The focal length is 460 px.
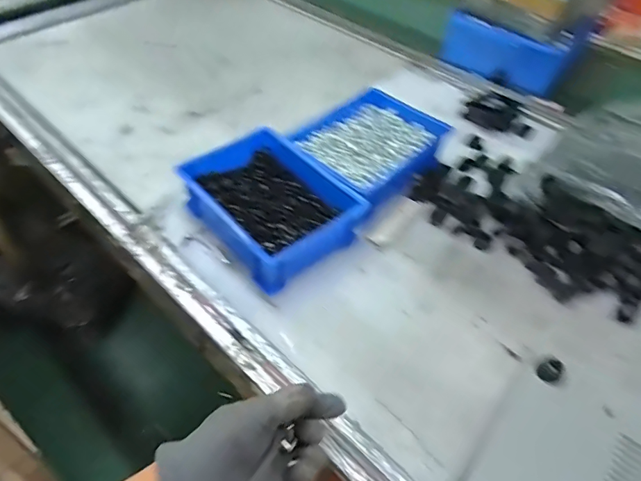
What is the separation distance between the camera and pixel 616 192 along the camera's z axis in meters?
0.572

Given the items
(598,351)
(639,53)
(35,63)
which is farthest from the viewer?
(639,53)

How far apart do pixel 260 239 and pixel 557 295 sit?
1.099ft

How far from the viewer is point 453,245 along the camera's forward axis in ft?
1.909

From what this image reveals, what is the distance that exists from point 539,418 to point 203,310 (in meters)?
0.338

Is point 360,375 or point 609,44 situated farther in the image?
point 609,44

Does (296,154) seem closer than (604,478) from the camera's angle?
No

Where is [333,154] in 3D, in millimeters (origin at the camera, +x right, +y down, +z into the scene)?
(16, -115, 624)

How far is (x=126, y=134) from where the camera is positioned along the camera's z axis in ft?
2.280

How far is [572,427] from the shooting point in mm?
424

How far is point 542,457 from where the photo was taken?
1.328 feet

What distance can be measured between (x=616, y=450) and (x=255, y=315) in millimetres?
342

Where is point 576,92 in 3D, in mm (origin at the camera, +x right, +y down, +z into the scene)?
(529, -308, 1012)

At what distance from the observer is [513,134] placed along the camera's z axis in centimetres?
74.6

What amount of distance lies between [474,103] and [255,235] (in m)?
0.446

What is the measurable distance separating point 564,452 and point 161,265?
43.0cm

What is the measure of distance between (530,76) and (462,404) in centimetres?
60.3

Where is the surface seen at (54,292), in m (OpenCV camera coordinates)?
(-0.748, 0.146, 1.241)

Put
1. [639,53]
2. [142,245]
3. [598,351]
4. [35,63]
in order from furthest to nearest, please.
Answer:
[639,53] > [35,63] > [142,245] > [598,351]

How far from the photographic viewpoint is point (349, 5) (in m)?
1.279

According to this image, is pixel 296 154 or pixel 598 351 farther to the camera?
pixel 296 154

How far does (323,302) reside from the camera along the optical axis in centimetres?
51.0

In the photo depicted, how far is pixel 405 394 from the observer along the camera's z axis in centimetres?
45.1
